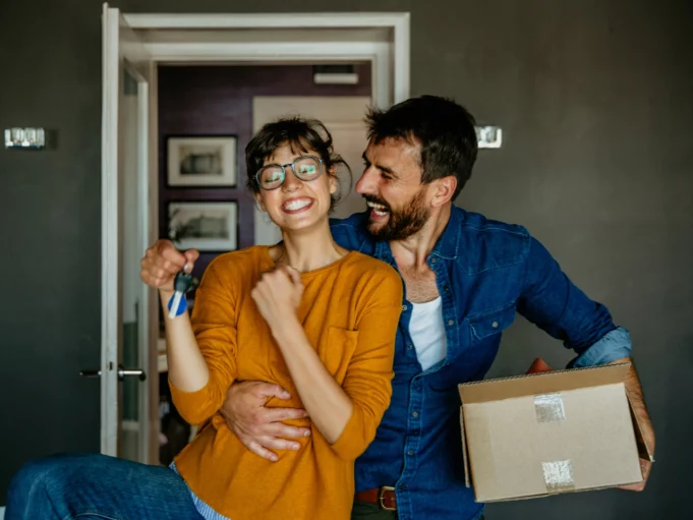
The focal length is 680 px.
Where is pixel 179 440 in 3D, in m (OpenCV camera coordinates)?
(-1.02, 1.10, 4.18)

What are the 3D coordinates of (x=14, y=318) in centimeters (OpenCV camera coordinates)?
(-140, 24, 288)

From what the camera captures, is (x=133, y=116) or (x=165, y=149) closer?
(x=133, y=116)

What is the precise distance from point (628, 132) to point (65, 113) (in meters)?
2.35

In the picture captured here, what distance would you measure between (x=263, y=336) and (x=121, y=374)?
109 centimetres

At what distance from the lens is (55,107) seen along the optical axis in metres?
2.85

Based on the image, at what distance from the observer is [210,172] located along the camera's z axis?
16.7 feet

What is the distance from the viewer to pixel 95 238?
2873 millimetres

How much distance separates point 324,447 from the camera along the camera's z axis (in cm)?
127

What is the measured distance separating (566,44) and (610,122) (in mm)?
374

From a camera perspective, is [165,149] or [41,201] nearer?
[41,201]

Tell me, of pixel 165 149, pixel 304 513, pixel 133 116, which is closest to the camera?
pixel 304 513

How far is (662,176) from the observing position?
9.37 ft

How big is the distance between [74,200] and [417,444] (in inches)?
77.1

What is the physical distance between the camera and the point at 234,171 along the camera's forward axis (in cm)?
507

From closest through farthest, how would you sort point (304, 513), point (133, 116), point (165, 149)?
point (304, 513)
point (133, 116)
point (165, 149)

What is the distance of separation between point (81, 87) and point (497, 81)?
1731 mm

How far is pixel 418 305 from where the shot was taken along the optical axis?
1684 mm

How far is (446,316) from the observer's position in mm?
1660

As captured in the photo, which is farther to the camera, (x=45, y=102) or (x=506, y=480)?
(x=45, y=102)

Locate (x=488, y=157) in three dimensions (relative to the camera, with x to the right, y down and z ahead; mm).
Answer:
(595, -429, 2843)

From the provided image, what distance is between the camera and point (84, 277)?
2879mm

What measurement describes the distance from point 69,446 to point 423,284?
75.8 inches
